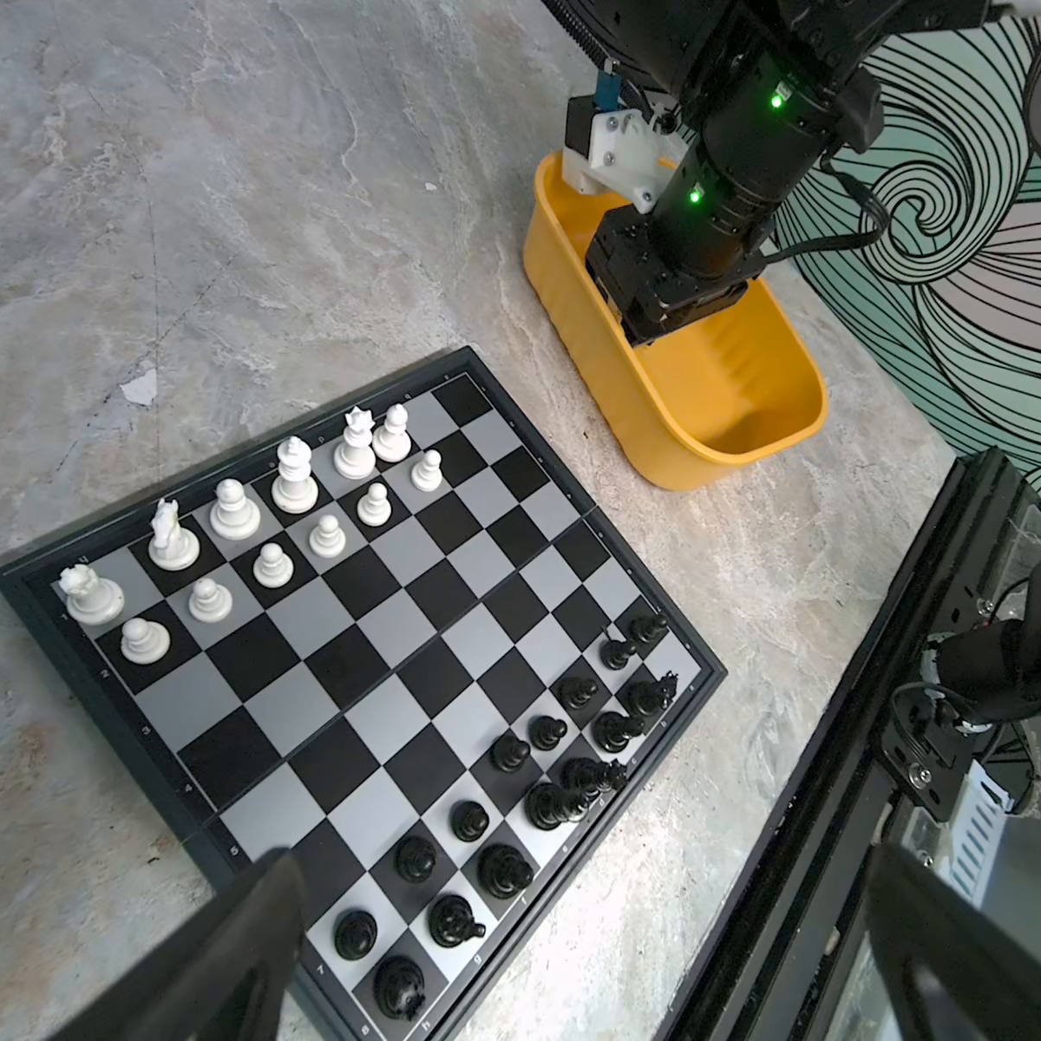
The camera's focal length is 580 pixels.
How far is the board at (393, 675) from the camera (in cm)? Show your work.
True size ≈ 24.9 cm
Opposite edges: (229, 453), (556, 895)
Size in pixels = √((556 − 229)² + (895 − 453)²) = 550 px
Depth = focal length × true size ÷ size in pixels = 580 × 24.9 ÷ 550 = 26.3 cm
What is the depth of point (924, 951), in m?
0.078
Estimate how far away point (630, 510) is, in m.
0.398
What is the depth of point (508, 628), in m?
0.308
